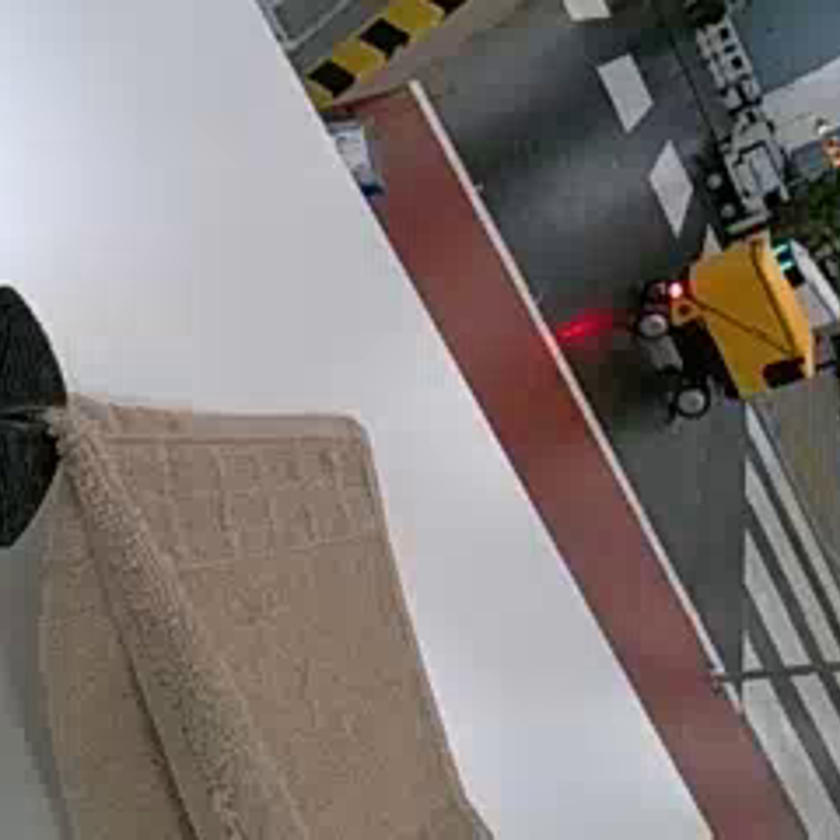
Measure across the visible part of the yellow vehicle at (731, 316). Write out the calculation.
True size ≈ 74.6 cm
Edge pixels: (706, 261), (764, 389)
Size in the image = √((764 − 706)² + (389 − 261)²) = 141 px
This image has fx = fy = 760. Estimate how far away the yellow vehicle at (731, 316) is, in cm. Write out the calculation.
Depth = focal length × true size ÷ size in the image = 760 × 74.6 ÷ 141 = 402.1 cm
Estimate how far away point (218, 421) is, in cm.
36.5
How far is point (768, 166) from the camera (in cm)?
822.9
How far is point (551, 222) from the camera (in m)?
3.801
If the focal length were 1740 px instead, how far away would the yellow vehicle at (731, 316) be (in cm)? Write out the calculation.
Depth = focal length × true size ÷ size in the image = 1740 × 74.6 ÷ 141 = 920.6 cm
